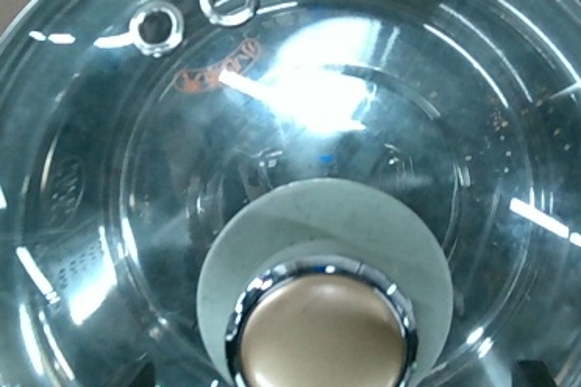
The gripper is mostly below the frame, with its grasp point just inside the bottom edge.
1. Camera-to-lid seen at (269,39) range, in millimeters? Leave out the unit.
208
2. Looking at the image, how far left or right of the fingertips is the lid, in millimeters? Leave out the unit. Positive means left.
25
